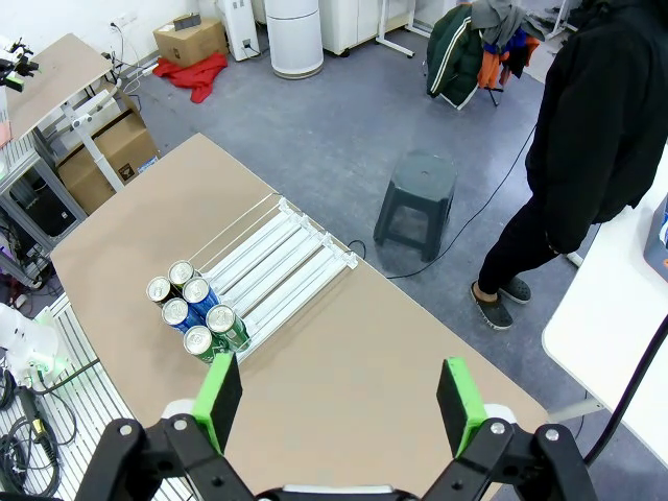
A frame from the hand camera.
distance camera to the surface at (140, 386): 0.70 meters
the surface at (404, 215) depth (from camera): 1.91 meters
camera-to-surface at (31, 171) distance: 1.83 meters
